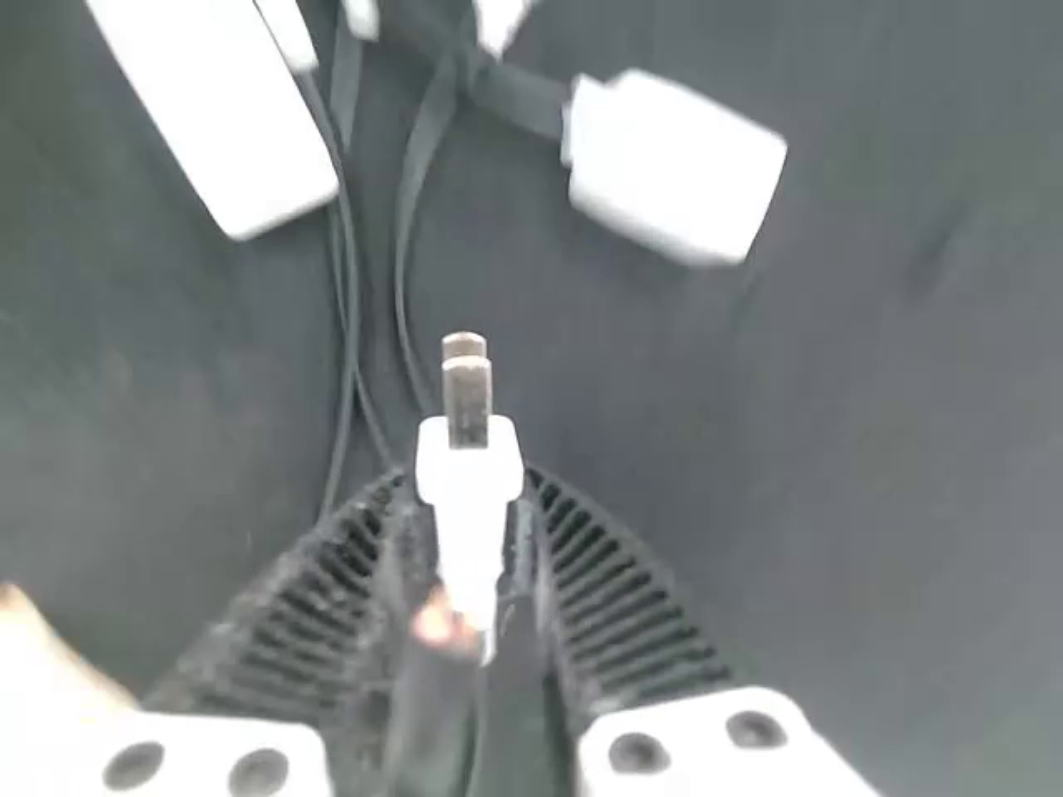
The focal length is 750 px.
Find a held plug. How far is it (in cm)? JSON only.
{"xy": [467, 482], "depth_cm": 11.7}
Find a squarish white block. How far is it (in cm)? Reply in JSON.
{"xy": [673, 166], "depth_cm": 21.0}
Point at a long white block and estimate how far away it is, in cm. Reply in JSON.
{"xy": [218, 117], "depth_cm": 17.1}
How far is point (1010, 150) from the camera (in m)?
0.274
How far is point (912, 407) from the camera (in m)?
0.285
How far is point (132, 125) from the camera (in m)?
0.179
